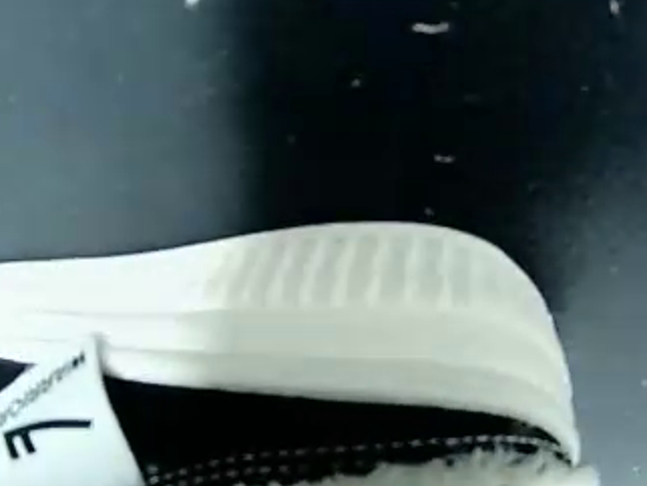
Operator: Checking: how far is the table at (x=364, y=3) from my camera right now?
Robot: 0.06m
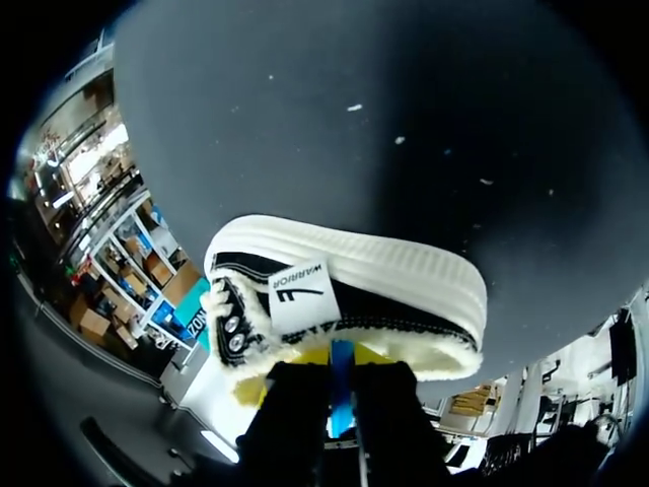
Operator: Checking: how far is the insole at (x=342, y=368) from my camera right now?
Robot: 0.08m
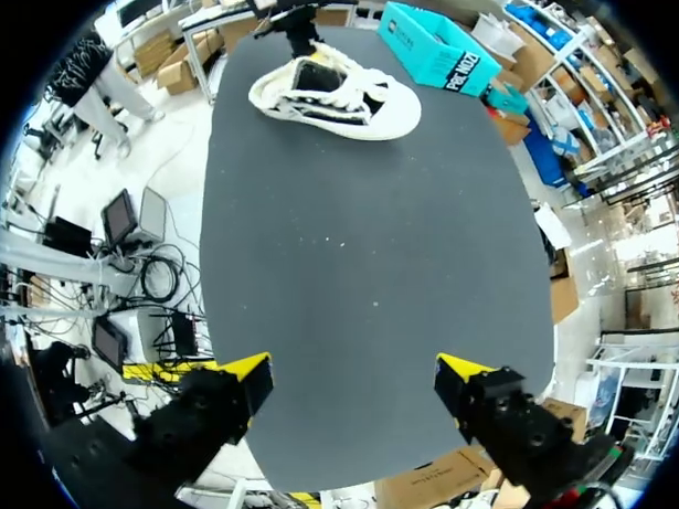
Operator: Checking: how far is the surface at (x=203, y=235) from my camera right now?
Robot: 0.32m
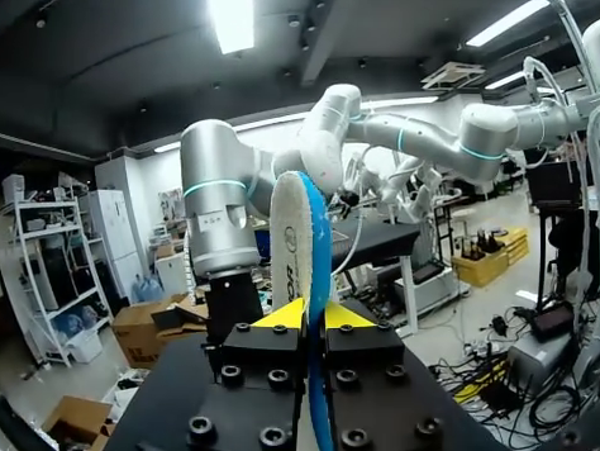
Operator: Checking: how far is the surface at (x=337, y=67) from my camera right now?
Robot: 4.39m
